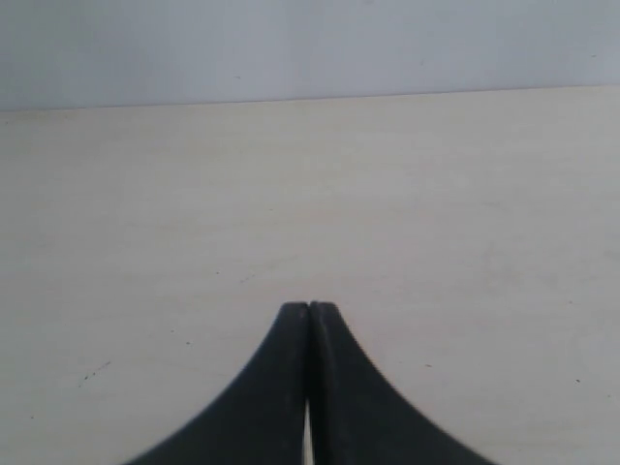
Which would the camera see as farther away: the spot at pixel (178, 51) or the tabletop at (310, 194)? the spot at pixel (178, 51)
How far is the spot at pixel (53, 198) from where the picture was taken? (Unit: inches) 19 in
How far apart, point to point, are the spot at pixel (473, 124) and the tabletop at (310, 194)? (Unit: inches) 10 in
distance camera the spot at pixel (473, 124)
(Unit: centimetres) 59 cm
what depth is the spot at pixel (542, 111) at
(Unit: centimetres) 62 cm
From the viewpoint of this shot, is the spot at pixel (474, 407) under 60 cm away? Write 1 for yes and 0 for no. 1
